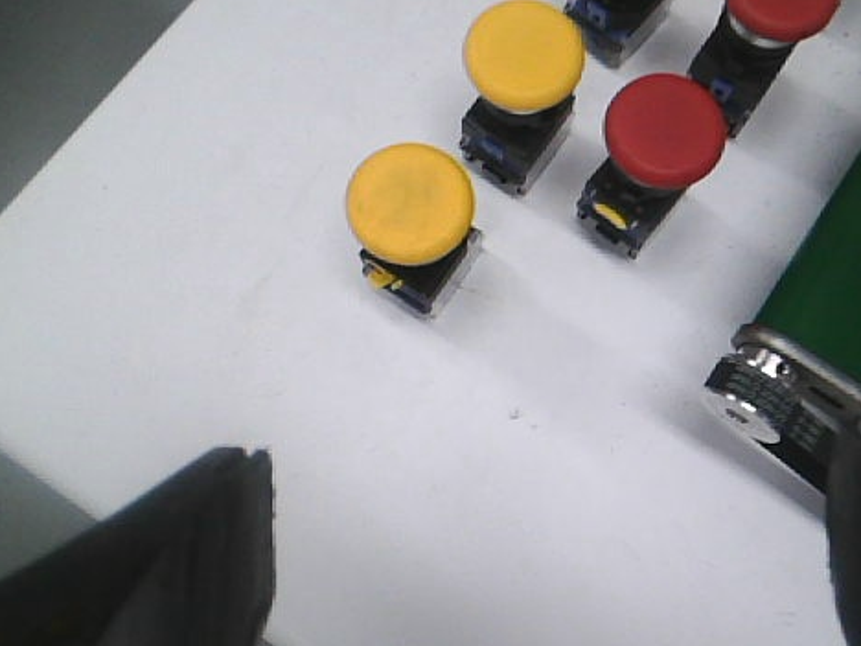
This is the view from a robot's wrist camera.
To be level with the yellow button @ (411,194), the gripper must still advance 168 millimetres.
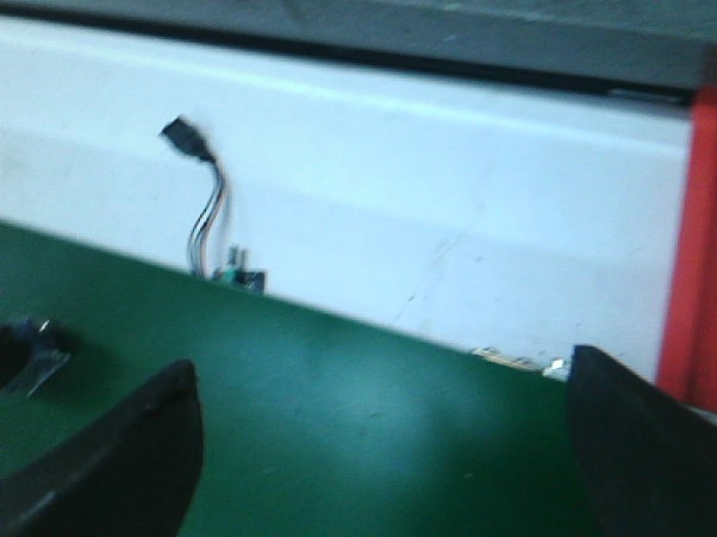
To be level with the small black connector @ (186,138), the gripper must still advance 294 millimetres.
